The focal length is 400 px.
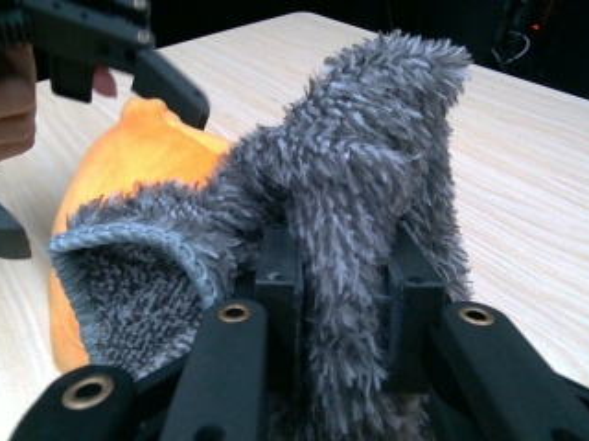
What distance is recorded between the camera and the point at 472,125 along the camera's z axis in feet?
1.305

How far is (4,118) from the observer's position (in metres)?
0.199

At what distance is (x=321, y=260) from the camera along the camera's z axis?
0.259 feet

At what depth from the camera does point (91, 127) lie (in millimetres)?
393

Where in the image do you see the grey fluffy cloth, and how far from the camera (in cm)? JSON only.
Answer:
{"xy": [345, 212], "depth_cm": 8.0}

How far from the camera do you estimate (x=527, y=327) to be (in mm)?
228

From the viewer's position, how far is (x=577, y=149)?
366 millimetres

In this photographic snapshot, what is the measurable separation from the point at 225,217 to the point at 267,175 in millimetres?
15

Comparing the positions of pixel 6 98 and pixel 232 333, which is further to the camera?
pixel 6 98

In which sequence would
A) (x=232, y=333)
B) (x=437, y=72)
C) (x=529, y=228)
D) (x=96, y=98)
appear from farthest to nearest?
(x=96, y=98), (x=529, y=228), (x=437, y=72), (x=232, y=333)

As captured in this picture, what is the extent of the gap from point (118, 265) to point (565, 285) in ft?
0.864

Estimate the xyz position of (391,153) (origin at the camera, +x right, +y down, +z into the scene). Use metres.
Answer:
(0.020, -0.014, 0.081)

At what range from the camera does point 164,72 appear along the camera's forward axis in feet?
0.567

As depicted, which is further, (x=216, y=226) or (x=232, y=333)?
(x=216, y=226)

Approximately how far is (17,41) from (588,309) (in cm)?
32.4

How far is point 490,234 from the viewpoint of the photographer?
0.284m

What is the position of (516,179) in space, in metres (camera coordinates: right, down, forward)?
(0.185, -0.034, 0.333)

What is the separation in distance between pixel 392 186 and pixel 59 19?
0.160 metres
